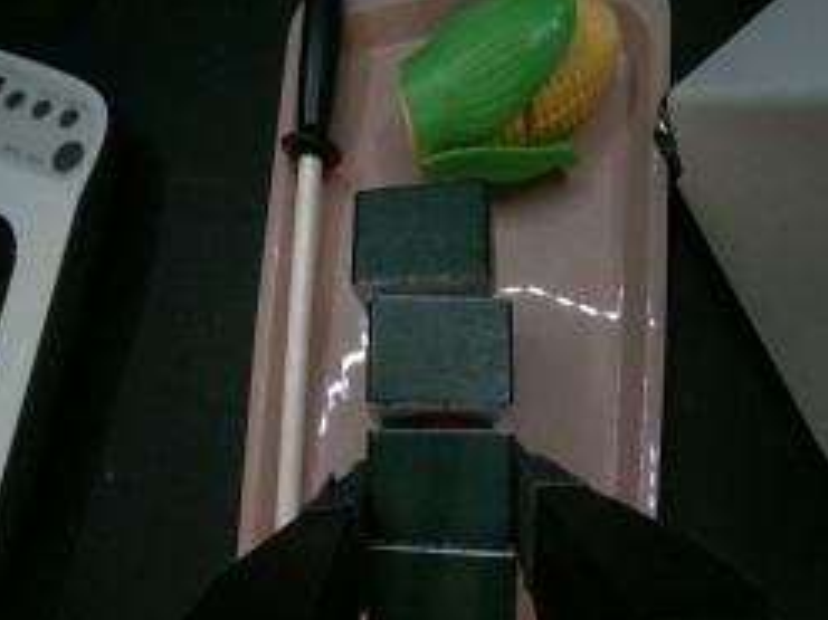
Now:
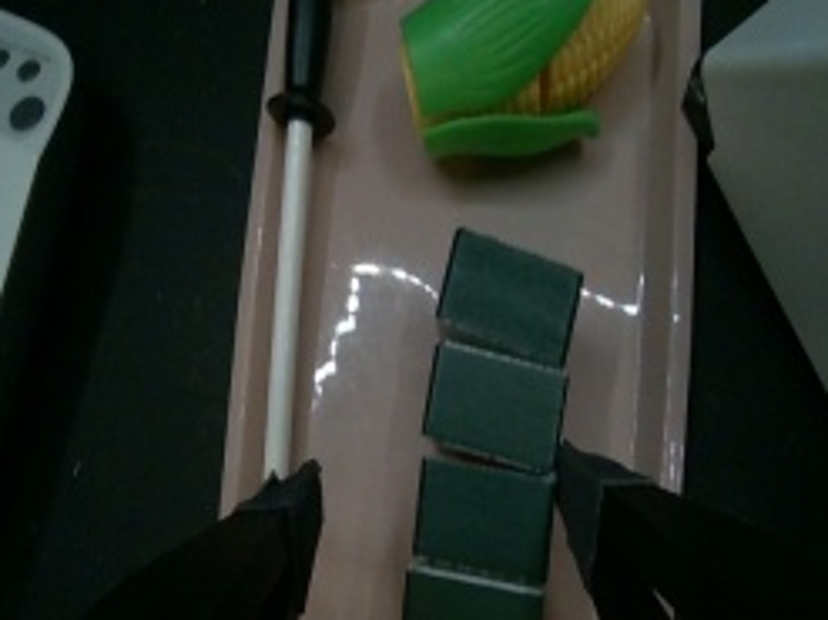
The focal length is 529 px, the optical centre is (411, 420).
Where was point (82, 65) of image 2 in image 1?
[114, 110]
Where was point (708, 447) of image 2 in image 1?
[684, 442]
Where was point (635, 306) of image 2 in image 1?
[615, 314]
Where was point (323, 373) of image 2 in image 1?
[333, 386]
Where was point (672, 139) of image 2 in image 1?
[646, 164]
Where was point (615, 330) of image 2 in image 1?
[597, 336]
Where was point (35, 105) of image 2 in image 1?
[75, 149]
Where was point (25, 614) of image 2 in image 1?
[62, 610]
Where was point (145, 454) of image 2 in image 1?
[172, 460]
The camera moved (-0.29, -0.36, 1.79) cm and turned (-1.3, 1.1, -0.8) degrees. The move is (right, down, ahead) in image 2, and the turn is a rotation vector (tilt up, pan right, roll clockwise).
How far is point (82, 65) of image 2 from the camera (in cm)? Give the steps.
In image 1: (114, 110)
Lens distortion: small, but non-square pixels can throw off triangulation
Estimated depth ≈ 23.0 cm
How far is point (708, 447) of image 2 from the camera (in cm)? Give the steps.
In image 1: (684, 442)
Lens distortion: small
Without the rotation = (684, 442) rotated by (1.3, -1.1, 0.8) degrees = (671, 434)
Parallax in x = 671 − 708 = -37 px
Pixels from centre = 671 − 411 = 260 px
Depth = (focal length × move right − pixels from centre × move ahead) ÷ parallax = (529 × (-0.29) − 260 × 1.79) ÷ (-37) = (-153.41 − 465.4) ÷ (-37) = -618.81 ÷ (-37) = 16.7 cm
